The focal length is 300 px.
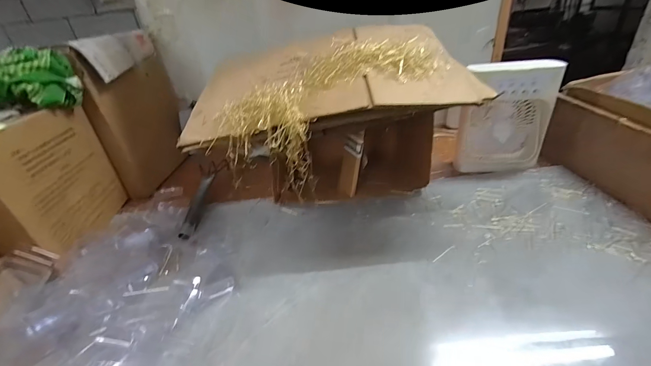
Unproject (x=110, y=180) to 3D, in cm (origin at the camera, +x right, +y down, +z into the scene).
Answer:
(-52.5, -0.7, 72.9)

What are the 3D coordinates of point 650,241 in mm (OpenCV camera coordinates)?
(557, 101, 512)

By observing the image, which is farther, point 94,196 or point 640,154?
point 94,196

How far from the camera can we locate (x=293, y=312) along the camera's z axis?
17.80 inches

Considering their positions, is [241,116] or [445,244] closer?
[241,116]

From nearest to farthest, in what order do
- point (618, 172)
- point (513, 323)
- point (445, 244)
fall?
point (513, 323) → point (445, 244) → point (618, 172)

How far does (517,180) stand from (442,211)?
219 mm

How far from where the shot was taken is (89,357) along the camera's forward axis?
1.356 feet

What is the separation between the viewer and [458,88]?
0.50m

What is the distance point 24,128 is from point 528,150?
106.8cm

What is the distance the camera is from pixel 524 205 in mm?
620

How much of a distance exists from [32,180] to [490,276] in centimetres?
81.4

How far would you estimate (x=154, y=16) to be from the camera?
0.92 meters

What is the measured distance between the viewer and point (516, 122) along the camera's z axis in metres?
0.72

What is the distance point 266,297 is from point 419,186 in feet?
1.32

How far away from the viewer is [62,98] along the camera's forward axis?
0.60 metres

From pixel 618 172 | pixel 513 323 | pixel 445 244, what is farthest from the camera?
pixel 618 172

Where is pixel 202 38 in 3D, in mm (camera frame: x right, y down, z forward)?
(-387, -455, 940)

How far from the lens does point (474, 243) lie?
53.9cm

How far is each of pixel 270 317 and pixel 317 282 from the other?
91 millimetres

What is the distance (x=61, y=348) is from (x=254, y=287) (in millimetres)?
275

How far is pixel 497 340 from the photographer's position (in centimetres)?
40.3

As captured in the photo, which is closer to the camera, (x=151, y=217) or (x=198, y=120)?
(x=198, y=120)
